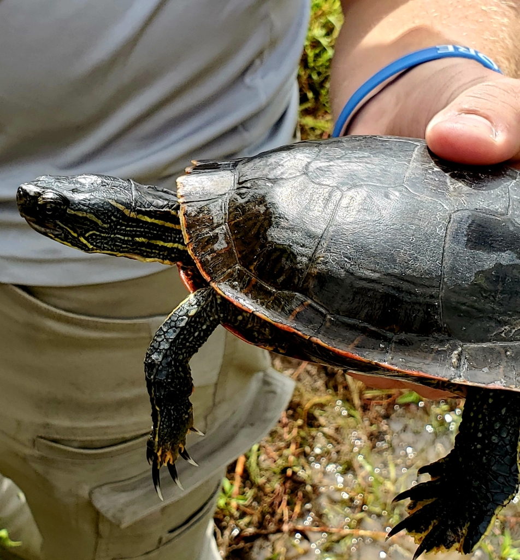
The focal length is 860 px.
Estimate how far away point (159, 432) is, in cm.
27.4
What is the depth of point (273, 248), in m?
0.26
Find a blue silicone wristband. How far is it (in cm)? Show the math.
Position in the image: (402, 66)
Edge pixels: (334, 127), (474, 50)
Apparent size = sqrt((474 - 334)^2 + (127 - 50)^2) = 160 px
Actual size ≈ 6.2 cm
Depth = focal length * actual size / apparent size = 860 * 6.2 / 160 = 33.3 cm
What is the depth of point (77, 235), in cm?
27.9
